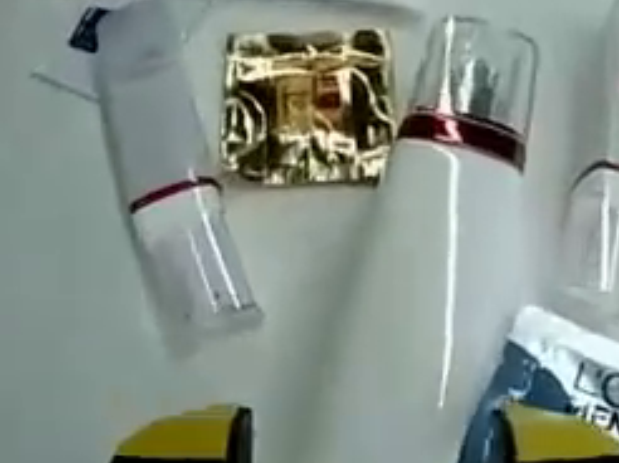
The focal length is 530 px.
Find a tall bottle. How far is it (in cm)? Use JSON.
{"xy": [441, 280], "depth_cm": 12.8}
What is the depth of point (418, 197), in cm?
13.9
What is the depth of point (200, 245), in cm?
14.5
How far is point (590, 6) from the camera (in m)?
0.219
